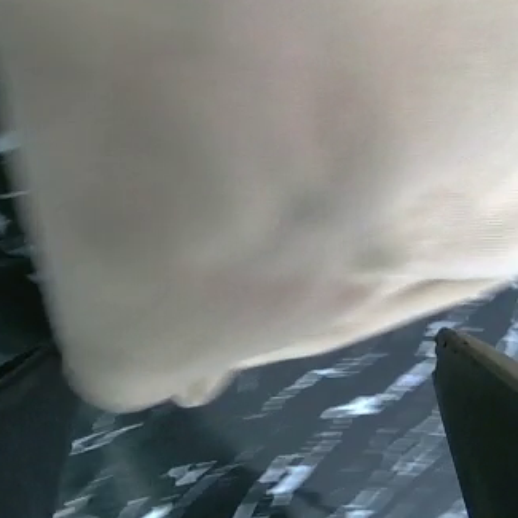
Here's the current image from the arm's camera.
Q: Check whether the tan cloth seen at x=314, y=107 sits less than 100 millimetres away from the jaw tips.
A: yes
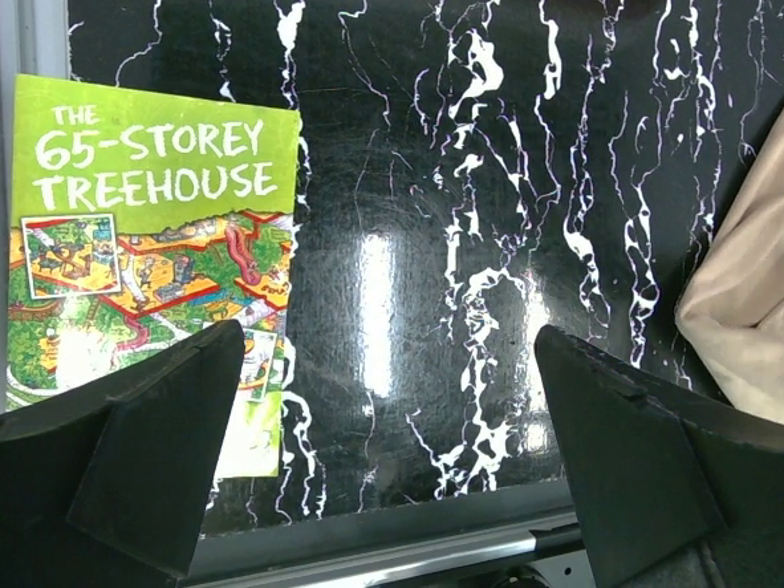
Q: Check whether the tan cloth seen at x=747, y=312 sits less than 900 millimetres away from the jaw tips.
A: yes
